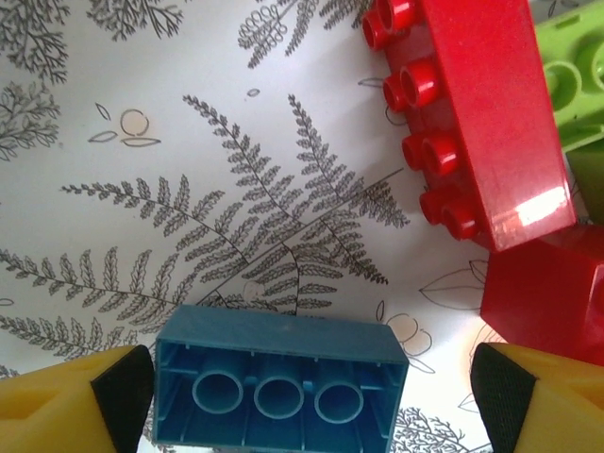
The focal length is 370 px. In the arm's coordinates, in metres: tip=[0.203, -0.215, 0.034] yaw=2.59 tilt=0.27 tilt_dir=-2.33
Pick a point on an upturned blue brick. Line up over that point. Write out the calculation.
Upturned blue brick: pixel (281, 387)
Where the gripper would land: (311, 352)
Gap right in the image ≈ -0.009 m
Gap up in the image ≈ -0.014 m
Image right, in the arm's axes = (cos(yaw), sin(yaw)) = (cos(2.59), sin(2.59)) = (-0.852, 0.524)
Image up, in the arm's axes = (-sin(yaw), cos(yaw)) = (-0.524, -0.852)
Move = gap right * image right + gap up * image up = -0.009 * (-0.852, 0.524) + (-0.014) * (-0.524, -0.852) = (0.015, 0.007) m
New position = tip + move = (0.203, -0.215) + (0.015, 0.007) = (0.218, -0.208) m
Length of the move = sqrt(0.015^2 + 0.007^2) = 0.017 m
Lined up already (within 0.02 m)? 0.017 < 0.02, so yes
